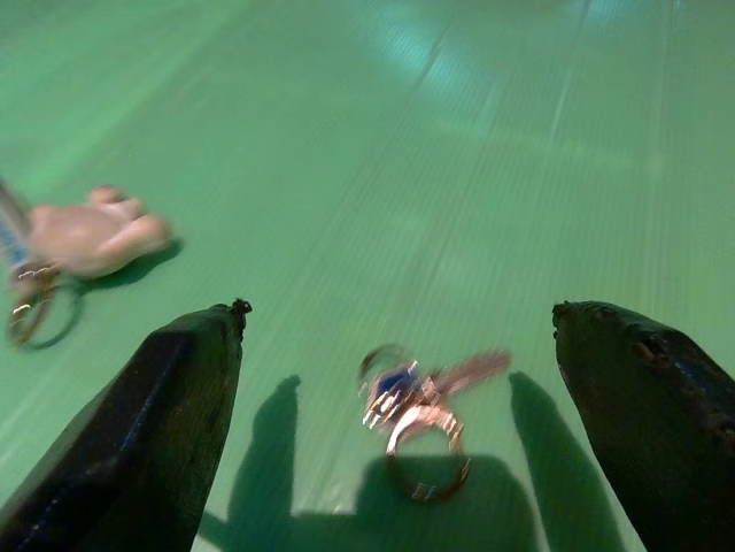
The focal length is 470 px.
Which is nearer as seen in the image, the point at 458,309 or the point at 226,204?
the point at 458,309

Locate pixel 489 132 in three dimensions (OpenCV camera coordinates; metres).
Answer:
(0.060, -0.067, 0.227)

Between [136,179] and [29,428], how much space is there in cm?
11.4

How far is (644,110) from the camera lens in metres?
0.234

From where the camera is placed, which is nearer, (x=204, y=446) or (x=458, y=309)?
(x=204, y=446)

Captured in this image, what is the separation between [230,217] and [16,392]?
0.096 metres

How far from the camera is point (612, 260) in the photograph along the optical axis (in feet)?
0.579

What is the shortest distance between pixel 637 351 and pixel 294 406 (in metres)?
0.102

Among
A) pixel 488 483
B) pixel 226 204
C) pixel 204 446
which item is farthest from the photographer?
pixel 226 204

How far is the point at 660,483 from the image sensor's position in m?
0.070

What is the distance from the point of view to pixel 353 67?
0.889ft

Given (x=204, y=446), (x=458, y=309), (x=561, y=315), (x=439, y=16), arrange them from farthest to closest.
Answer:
1. (x=439, y=16)
2. (x=458, y=309)
3. (x=561, y=315)
4. (x=204, y=446)

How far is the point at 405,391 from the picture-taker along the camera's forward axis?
0.475 ft

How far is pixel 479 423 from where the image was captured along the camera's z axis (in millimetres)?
139

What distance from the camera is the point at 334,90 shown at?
0.839 feet

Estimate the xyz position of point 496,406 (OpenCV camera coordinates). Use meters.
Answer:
(0.040, 0.042, 0.142)

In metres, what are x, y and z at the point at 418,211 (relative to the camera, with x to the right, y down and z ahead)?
(0.022, -0.025, 0.196)

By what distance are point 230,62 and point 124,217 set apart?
0.491 feet

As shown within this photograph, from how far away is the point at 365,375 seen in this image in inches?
5.92

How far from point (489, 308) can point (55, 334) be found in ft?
0.505

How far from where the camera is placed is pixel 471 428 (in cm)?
13.8

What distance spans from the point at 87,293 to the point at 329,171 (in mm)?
110
